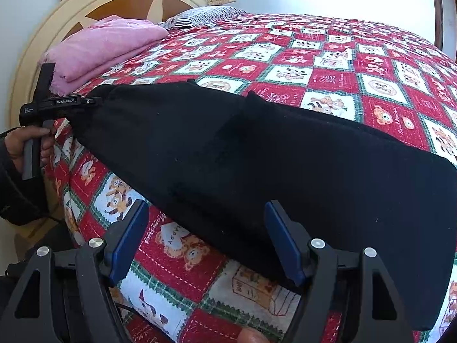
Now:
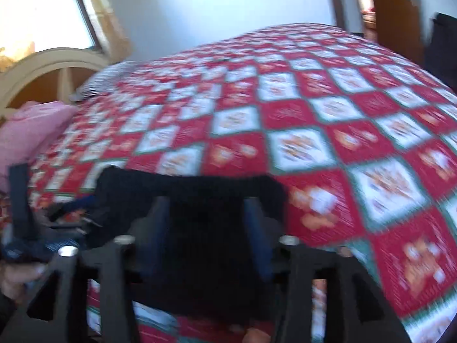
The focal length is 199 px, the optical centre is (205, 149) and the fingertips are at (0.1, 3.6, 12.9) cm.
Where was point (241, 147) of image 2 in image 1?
[400, 116]
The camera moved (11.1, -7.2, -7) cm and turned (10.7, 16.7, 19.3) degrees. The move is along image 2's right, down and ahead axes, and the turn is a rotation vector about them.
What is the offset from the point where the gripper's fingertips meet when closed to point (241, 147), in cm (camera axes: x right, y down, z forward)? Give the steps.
Match in image 1: (400, 116)
Lens distortion: too large to triangulate
Estimated depth ~ 29.6 cm
Right of the camera = (x - centre x) * depth / focal length = (241 - 205) * 29.6 / 199 = 5.4 cm
Down from the camera = (y - centre y) * depth / focal length = (147 - 149) * 29.6 / 199 = -0.3 cm
From the fingertips = (right, down, depth) - fingertips = (5.4, -0.3, 29.6) - (0.1, 3.6, 12.9) = (5.3, -3.9, 16.7) cm
If I closed now, would that point be between the fingertips? no
